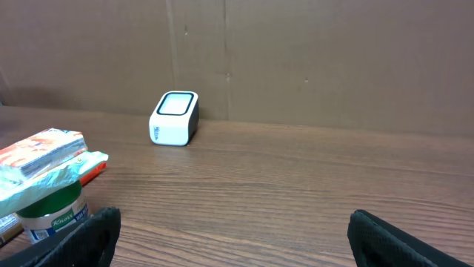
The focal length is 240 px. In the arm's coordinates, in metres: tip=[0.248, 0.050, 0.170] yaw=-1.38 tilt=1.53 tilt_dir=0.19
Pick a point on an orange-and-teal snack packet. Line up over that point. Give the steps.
Orange-and-teal snack packet: at (49, 180)
Where the gripper would land: below the image
Gap right in the image ≈ -0.200 m
Gap up in the image ≈ 0.134 m
Image right, in the arm's axes = (cos(yaw), sin(yaw)) = (cos(-1.38), sin(-1.38)) = (0.190, -0.982)
Image up, in the arm's axes = (-sin(yaw), cos(yaw)) = (0.982, 0.190)
Move = gap right * image right + gap up * image up = -0.200 * (0.190, -0.982) + 0.134 * (0.982, 0.190) = (0.094, 0.222) m
New position = tip + move = (0.248, 0.050) + (0.094, 0.222) = (0.342, 0.272) m
Distance to move = sqrt(0.094^2 + 0.222^2) = 0.241 m
Already lined up (within 0.02 m)? 0.241 >= 0.02, so no
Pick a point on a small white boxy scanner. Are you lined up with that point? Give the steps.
Small white boxy scanner: at (175, 117)
Where the gripper would land: below the image
Gap right in the image ≈ -0.130 m
Gap up in the image ≈ 0.405 m
Image right, in the arm's axes = (cos(yaw), sin(yaw)) = (cos(-1.38), sin(-1.38)) = (0.190, -0.982)
Image up, in the arm's axes = (-sin(yaw), cos(yaw)) = (0.982, 0.190)
Move = gap right * image right + gap up * image up = -0.130 * (0.190, -0.982) + 0.405 * (0.982, 0.190) = (0.373, 0.205) m
New position = tip + move = (0.248, 0.050) + (0.373, 0.205) = (0.621, 0.255) m
Distance to move = sqrt(0.373^2 + 0.205^2) = 0.426 m
Lined up (within 0.02 m)? 0.426 >= 0.02, so no
